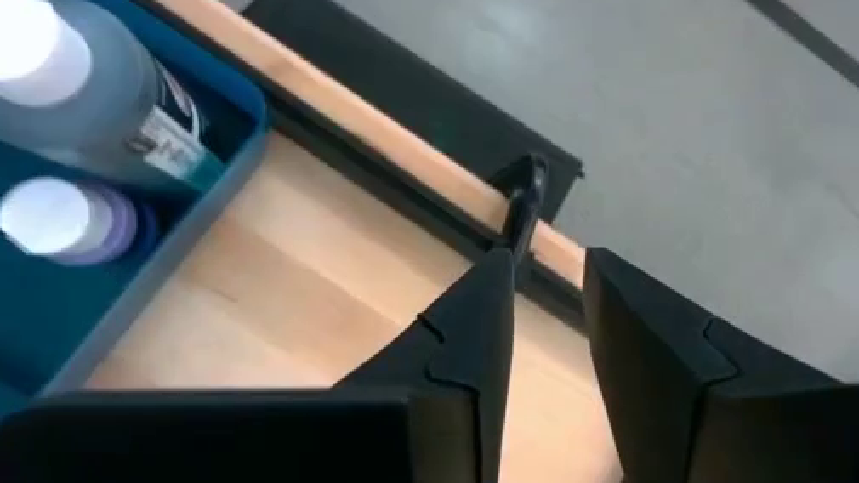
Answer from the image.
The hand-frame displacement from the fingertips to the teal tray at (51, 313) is 23.6cm to the left, 10.0cm down and 13.5cm forward.
